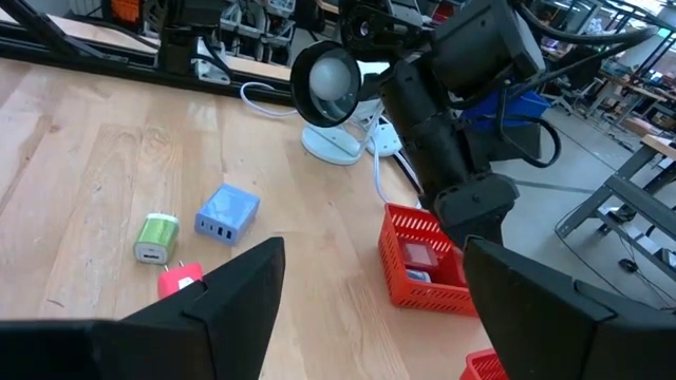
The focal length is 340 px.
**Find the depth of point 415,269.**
36.4 cm

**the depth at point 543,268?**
7.8 cm

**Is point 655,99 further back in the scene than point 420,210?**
yes

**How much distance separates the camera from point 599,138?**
440.2 cm

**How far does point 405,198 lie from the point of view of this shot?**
51.3 cm

